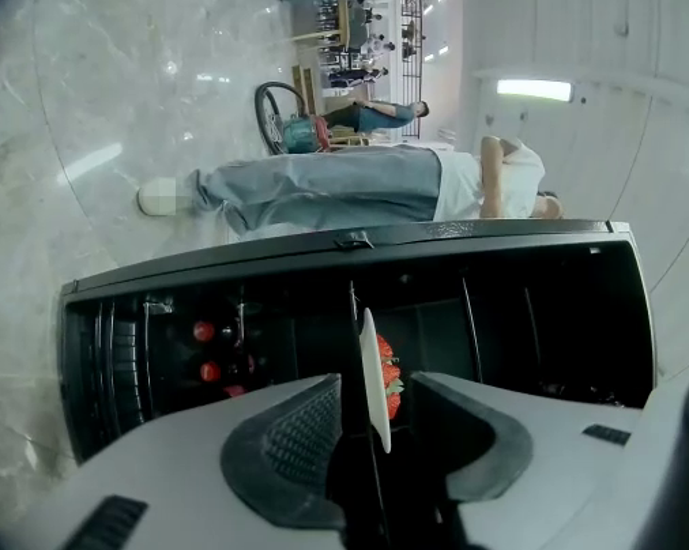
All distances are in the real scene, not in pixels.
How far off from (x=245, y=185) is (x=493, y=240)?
61.6cm

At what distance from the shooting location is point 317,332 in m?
0.42

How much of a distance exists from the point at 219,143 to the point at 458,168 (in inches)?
36.94

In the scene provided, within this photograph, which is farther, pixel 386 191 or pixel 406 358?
pixel 386 191

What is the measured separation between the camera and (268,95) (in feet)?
3.96

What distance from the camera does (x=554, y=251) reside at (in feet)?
0.56

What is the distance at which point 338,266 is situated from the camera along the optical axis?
169 millimetres

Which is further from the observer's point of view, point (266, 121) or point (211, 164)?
point (266, 121)

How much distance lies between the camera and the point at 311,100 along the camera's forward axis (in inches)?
88.40

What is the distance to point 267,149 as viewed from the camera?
4.192ft

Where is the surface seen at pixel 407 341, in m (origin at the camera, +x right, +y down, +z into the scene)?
(0.137, 0.147, 0.428)

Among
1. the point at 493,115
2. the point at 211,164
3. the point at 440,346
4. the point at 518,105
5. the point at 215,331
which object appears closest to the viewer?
the point at 215,331

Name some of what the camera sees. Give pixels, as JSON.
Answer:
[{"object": "plate", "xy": [373, 381]}]

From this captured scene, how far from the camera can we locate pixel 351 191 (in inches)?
20.76

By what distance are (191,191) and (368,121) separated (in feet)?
6.39

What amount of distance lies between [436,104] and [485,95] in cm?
116.8

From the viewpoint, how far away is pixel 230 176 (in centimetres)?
54.2

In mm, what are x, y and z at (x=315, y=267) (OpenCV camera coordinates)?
(-24, -6, 170)
